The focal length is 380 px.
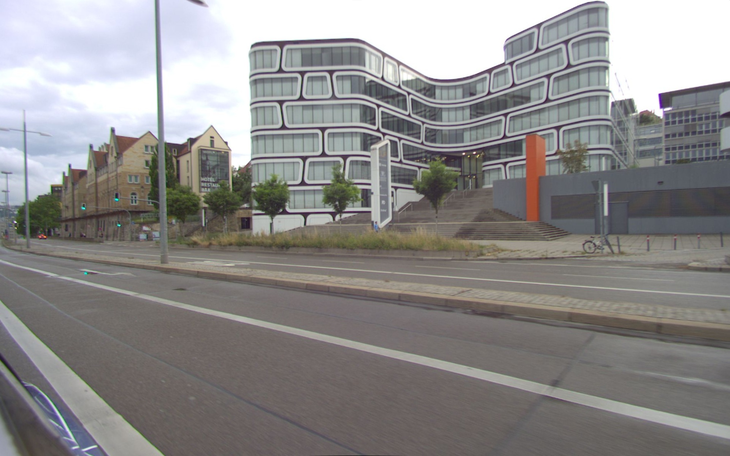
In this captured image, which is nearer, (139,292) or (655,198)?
(139,292)

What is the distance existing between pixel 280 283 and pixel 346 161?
38.8 meters

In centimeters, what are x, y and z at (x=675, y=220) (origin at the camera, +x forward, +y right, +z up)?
(3068, 2552, 47)

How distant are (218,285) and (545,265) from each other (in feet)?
44.2

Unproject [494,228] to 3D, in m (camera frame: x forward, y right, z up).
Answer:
(32.24, 11.52, -0.14)

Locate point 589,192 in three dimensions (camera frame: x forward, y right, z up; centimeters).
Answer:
(3446, 2090, 301)

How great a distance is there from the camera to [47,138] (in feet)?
139

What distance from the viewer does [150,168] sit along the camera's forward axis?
2642 inches

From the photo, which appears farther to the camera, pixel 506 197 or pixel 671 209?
pixel 506 197

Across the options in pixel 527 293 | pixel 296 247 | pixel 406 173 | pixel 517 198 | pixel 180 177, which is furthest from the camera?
pixel 180 177

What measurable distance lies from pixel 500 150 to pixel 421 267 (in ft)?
152

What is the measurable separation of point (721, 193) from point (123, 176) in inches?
3259

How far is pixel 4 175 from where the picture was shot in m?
65.3

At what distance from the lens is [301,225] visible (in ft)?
159

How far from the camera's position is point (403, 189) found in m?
56.1

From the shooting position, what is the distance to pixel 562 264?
1705cm

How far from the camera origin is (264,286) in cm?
1094

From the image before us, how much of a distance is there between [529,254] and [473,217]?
1665 cm

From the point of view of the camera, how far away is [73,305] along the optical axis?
8317mm

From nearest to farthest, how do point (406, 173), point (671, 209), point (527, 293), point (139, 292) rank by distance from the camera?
point (527, 293)
point (139, 292)
point (671, 209)
point (406, 173)

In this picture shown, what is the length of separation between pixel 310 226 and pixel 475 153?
30.4 meters

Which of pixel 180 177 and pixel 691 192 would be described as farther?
pixel 180 177

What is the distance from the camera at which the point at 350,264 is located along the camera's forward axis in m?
19.1
